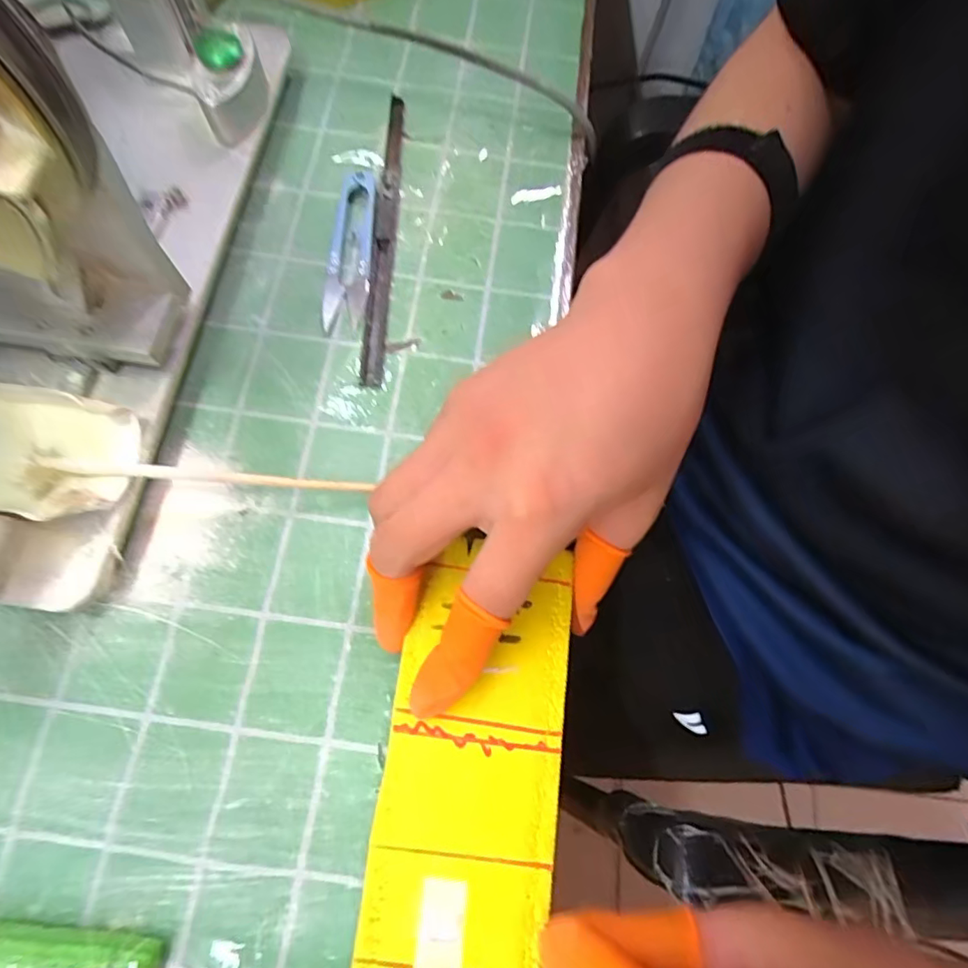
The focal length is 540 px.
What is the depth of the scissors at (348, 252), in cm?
29.8
